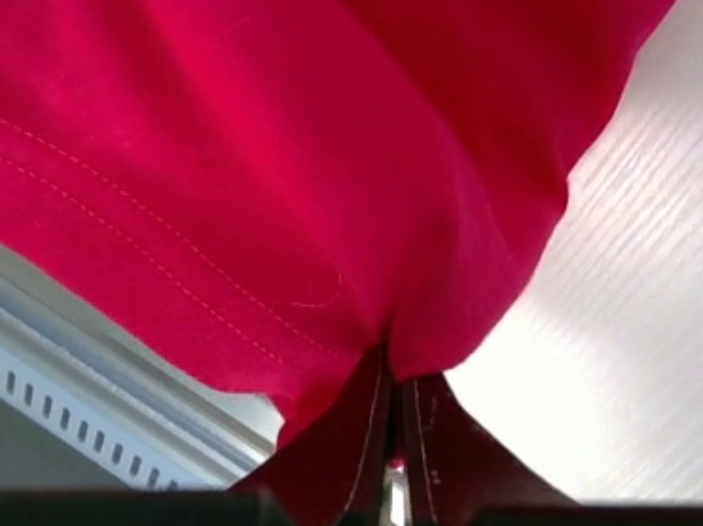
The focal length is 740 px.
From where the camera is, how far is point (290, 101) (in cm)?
13.1

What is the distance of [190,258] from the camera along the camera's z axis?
6.15 inches

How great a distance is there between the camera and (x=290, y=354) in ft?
0.517

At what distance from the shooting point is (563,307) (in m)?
0.234

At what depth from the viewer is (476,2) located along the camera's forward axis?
0.606 ft

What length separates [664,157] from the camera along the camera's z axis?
199 mm

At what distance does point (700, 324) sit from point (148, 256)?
0.528 ft

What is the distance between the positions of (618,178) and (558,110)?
3.4 centimetres

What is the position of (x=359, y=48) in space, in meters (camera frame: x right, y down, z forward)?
(0.001, -0.038, 0.131)

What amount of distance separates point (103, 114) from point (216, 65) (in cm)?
2.8

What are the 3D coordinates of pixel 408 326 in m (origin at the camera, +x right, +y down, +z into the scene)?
(0.011, 0.012, 0.135)

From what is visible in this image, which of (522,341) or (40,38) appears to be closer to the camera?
(40,38)

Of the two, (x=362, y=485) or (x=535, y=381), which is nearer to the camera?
(x=362, y=485)

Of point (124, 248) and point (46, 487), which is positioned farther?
point (46, 487)

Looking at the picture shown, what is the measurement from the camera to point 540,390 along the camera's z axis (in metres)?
0.253

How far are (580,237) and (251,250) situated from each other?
11.5 centimetres

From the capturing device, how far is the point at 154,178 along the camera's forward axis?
0.487 ft

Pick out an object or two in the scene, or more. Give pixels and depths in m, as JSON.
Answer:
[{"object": "cloth", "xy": [431, 311], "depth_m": 0.133}, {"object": "stitched hem", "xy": [80, 207], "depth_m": 0.157}]
